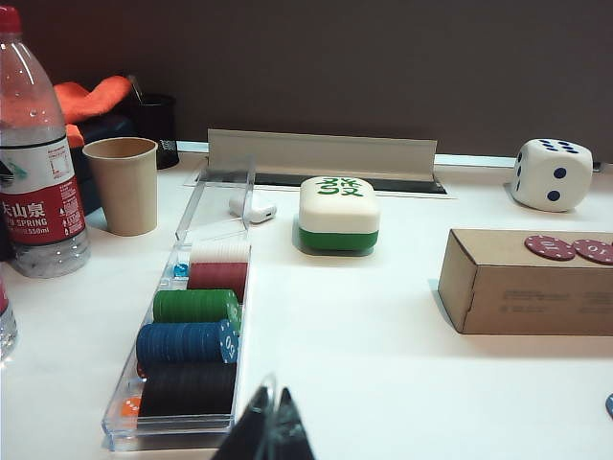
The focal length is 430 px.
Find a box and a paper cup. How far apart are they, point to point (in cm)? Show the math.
Box: pixel (536, 287), depth ≈ 35.0 cm
Paper cup: pixel (122, 182), depth ≈ 45.7 cm
Gap in the image plane ≈ 39.2 cm
Depth gap = 45.7 − 35.0 = 10.7 cm
Total distance = √(gap in the image plane² + depth gap²) = √(39.2² + 10.7²) = 40.6 cm
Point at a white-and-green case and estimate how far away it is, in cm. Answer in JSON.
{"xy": [338, 213], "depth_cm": 44.9}
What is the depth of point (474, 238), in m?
0.380
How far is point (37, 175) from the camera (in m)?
0.366
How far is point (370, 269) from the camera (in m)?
0.452
